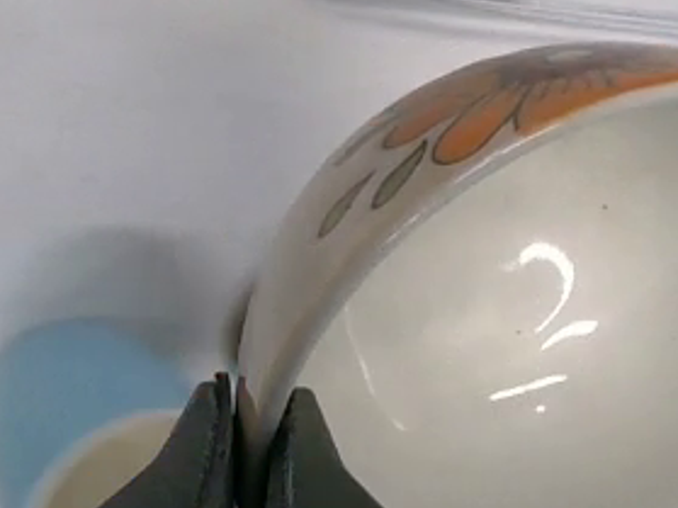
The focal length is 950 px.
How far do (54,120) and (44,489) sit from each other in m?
0.134

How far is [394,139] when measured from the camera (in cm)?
13.2

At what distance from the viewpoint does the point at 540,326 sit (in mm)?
192

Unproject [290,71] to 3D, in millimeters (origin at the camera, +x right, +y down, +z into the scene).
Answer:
(-20, -72, 382)

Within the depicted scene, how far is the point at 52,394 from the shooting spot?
1.041ft

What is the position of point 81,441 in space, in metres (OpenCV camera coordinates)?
(-0.078, 0.057, 0.284)

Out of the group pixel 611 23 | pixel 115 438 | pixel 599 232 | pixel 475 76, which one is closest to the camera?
pixel 475 76

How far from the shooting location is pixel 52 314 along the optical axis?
1.197 ft

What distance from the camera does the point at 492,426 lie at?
19.4 cm

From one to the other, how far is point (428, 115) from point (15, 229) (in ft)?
0.826

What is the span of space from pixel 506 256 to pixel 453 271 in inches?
0.43

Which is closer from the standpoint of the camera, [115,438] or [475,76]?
[475,76]

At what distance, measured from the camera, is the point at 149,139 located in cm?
36.1

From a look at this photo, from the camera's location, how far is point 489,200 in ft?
0.570

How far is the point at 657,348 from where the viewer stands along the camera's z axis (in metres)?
0.189

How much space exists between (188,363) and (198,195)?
2.93 inches

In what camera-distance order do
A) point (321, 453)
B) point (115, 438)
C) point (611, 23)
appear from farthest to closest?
point (611, 23) → point (115, 438) → point (321, 453)

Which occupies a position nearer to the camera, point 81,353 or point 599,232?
point 599,232

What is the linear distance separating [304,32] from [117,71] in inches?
3.06

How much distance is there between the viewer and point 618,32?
1.527 ft

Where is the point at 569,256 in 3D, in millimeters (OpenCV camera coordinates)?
(44, 1, 185)

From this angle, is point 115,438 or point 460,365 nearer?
point 460,365
